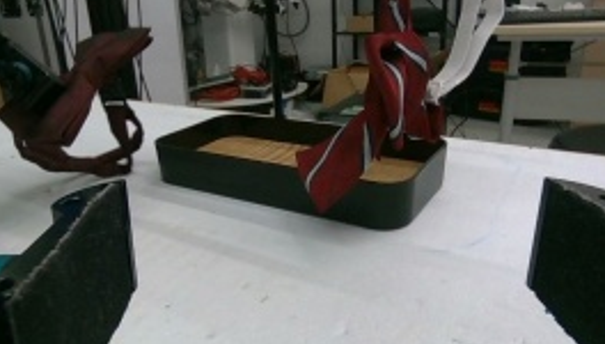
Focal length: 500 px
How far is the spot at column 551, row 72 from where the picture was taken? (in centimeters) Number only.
228.9
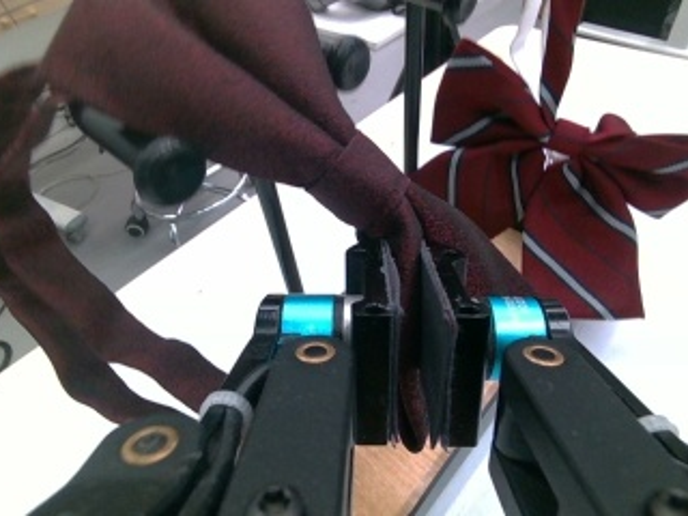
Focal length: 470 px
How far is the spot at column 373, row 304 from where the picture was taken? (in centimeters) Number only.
8.3
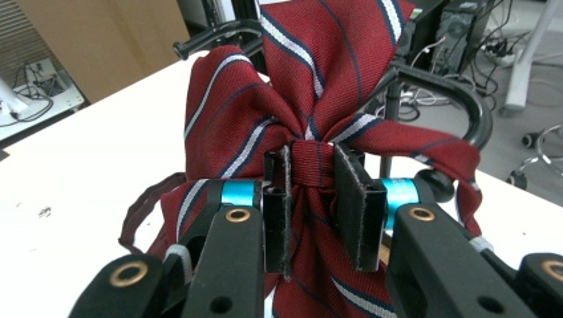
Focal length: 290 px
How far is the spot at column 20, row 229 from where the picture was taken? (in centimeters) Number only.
35.6
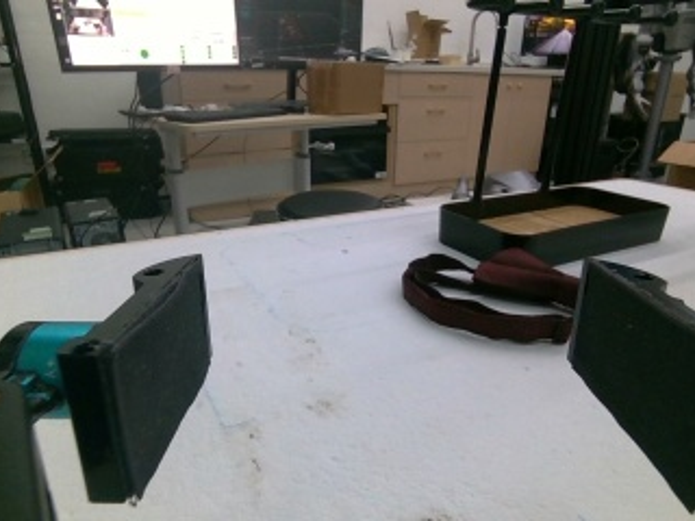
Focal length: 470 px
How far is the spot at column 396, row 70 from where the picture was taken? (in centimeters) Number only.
276.9
